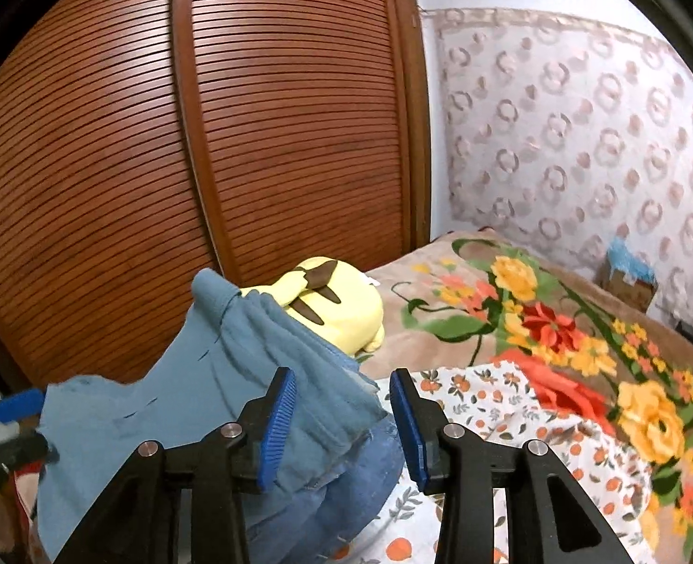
Report the depth value at the spot at <415, 154>. Roughly is fine.
124cm
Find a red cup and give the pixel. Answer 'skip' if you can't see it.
skip
Is there an orange-print sheet in this image? (Y/N)
Y
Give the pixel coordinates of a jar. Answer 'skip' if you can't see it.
skip
Camera-to-flowered blanket at <555, 330> range? Roughly is fine. Answer 'skip' if you can't see it.
67cm
